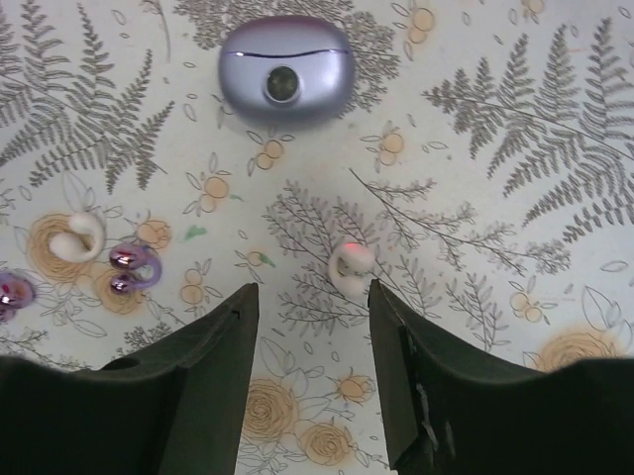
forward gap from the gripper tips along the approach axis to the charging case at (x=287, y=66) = 3.4 inches.
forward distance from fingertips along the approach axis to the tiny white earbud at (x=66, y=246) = 1.9 inches.
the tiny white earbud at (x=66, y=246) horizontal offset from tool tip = 5.2 inches left.
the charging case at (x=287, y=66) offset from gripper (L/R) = 0.5 inches left.
